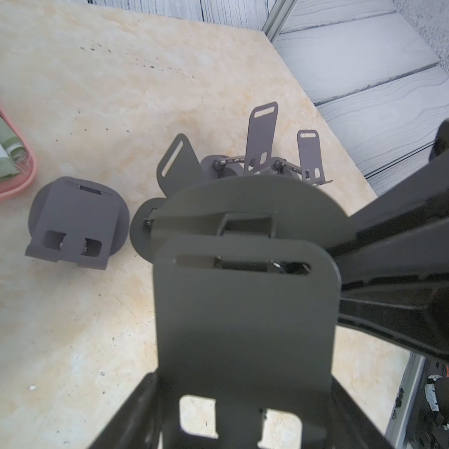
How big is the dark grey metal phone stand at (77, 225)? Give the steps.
True span ~ 7.7 cm
Edges: (71, 261), (86, 180)
Apparent span = sqrt((86 - 71)**2 + (261 - 180)**2) = 82 px
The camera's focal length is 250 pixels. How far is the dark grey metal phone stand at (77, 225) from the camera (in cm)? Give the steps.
Distance from the camera = focal length * true span / apparent span = 250 * 7.7 / 82 = 23.5 cm
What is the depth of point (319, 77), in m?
0.614
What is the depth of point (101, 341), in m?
0.214
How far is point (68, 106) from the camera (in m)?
0.285
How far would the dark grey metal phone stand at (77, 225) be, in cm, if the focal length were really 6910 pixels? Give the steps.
Distance from the camera = focal length * true span / apparent span = 6910 * 7.7 / 82 = 648.9 cm
